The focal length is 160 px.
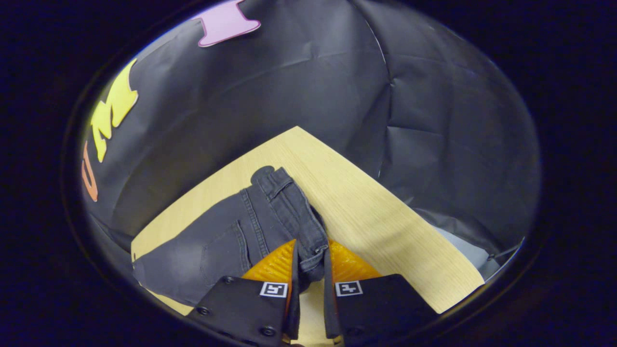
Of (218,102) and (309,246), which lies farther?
(218,102)

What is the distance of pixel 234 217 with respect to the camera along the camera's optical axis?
8.21 inches

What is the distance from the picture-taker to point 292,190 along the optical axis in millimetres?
204

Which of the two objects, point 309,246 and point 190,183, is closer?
point 309,246

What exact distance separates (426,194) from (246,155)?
0.877 metres

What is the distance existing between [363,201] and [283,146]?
9.43 inches

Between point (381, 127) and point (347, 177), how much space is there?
48.6 cm

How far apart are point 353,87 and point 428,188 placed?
671 mm

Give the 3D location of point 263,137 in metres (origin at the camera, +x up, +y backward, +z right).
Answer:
(0.127, -0.402, -0.128)

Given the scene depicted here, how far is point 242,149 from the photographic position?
1.290 feet

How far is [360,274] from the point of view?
0.078 meters

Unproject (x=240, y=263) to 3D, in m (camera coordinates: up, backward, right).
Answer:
(-0.119, -0.147, -0.084)

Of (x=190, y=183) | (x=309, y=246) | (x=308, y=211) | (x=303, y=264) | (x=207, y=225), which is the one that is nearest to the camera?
(x=303, y=264)

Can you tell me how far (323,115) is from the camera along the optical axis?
1.411 feet

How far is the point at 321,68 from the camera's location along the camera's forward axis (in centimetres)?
33.5

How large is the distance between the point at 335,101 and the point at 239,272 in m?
0.506

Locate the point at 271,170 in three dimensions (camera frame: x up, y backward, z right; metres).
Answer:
(0.015, -0.278, -0.070)

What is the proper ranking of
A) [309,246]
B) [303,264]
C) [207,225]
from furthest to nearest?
[207,225] → [309,246] → [303,264]

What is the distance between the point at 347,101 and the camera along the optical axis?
0.423 m

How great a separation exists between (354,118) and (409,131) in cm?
27.8

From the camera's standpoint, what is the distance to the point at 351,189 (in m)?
0.193

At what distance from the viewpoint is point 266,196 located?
21.8cm

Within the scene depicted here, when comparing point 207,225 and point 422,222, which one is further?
point 207,225
